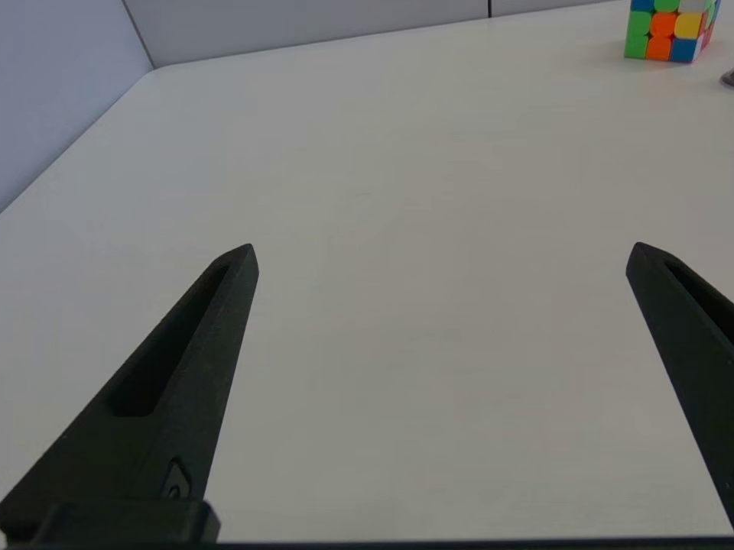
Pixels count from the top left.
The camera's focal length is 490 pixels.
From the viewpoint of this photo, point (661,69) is 15 inches away.
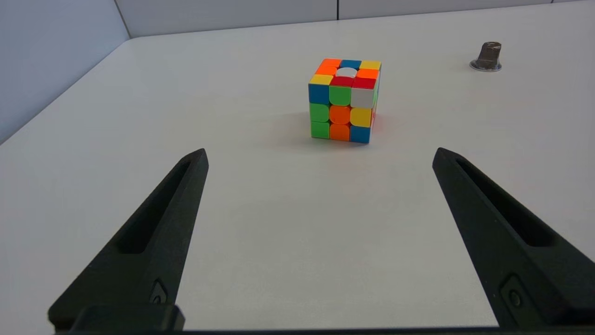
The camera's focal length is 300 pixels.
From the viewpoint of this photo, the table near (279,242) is 8 inches away.
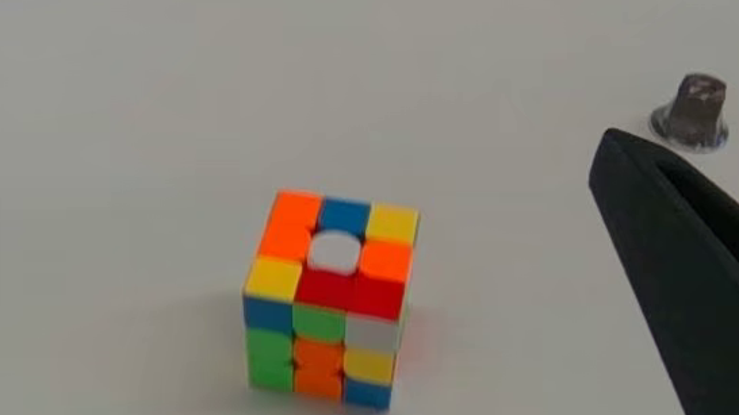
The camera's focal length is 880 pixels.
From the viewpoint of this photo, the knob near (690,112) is 18 inches away.
